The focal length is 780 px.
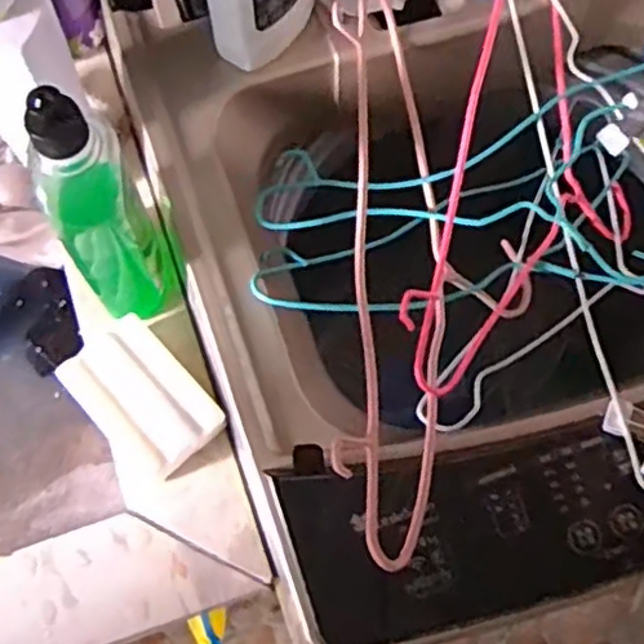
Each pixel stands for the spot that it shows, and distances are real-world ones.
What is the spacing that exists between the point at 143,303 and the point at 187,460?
0.120m

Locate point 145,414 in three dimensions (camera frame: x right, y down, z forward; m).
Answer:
(-0.120, 0.063, 0.522)

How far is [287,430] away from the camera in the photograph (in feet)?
1.688

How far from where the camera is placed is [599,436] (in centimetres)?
49.6

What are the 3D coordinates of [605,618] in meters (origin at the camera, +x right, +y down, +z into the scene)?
(0.487, 0.510, 1.320)

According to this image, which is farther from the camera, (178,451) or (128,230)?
(178,451)

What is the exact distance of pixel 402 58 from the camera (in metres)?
0.591

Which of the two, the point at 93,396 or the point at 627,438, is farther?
the point at 93,396

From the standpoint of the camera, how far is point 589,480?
49.0 cm

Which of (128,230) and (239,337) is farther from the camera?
(239,337)

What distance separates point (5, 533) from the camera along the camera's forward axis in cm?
55.6

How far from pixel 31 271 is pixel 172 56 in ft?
0.729

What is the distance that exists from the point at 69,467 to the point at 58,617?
0.412ft

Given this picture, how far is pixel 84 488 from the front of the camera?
1.886 ft

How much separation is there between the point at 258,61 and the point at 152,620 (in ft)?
1.335

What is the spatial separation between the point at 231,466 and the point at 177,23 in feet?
1.120

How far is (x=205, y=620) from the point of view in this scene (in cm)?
74.5

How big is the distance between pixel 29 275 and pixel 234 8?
0.295 meters

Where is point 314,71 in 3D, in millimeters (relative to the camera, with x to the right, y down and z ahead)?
(-6, -192, 604)

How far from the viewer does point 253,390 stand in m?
0.520

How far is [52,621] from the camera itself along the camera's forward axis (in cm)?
50.1
